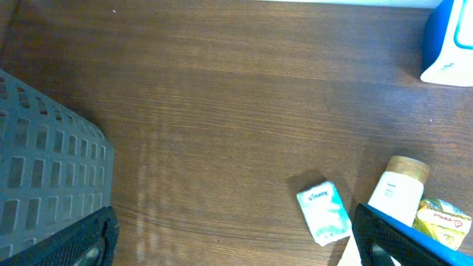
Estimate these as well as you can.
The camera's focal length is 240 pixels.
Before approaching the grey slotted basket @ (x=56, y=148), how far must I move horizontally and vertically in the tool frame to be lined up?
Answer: Left by 197 mm / down by 57 mm.
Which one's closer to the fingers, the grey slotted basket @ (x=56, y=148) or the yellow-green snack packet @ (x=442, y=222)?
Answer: The grey slotted basket.
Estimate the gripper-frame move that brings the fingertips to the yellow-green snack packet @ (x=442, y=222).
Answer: Right by 268 mm / down by 168 mm / forward by 158 mm.
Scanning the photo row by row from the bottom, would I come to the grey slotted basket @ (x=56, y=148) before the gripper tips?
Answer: No.
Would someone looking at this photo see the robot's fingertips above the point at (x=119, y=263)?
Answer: Yes.
